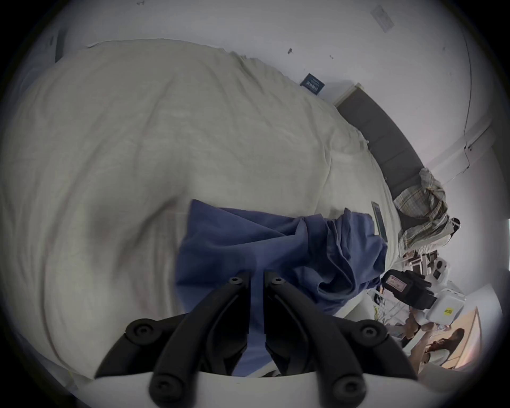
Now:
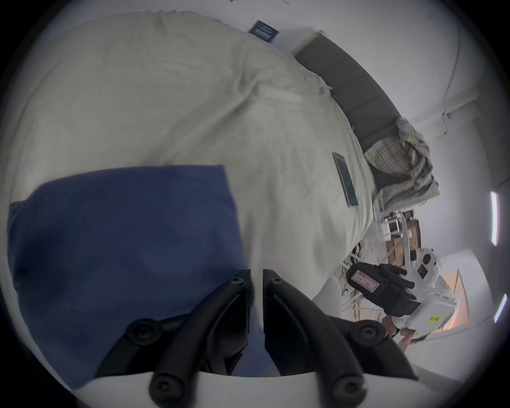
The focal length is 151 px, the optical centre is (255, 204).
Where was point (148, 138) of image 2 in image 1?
[294, 187]
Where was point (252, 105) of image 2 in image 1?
[331, 169]
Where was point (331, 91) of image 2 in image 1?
[368, 144]
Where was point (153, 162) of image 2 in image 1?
[300, 203]
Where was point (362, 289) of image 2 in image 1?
[394, 290]
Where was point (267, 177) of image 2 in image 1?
hidden
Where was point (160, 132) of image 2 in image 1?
[298, 185]
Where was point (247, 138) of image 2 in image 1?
[333, 194]
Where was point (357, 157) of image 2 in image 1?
[388, 204]
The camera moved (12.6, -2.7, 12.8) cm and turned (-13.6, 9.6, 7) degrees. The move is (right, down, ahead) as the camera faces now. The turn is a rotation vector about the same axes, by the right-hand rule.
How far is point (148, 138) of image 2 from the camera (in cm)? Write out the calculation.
In image 1: (294, 187)
Lens distortion: too large to triangulate
Estimated depth ≈ 11.9 cm
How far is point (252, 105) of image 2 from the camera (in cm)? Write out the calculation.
In image 1: (331, 169)
Lens distortion: too large to triangulate
Estimated depth ≈ 22.2 cm
